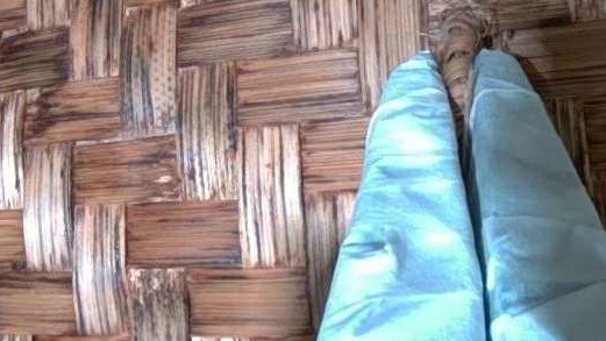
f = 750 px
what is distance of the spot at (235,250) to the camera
~169 mm

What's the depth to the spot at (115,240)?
~179 mm

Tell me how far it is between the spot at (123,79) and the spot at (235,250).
~49 mm

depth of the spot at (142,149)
~179 mm

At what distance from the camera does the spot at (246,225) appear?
~169 mm

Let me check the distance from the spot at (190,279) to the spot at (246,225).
~17 mm

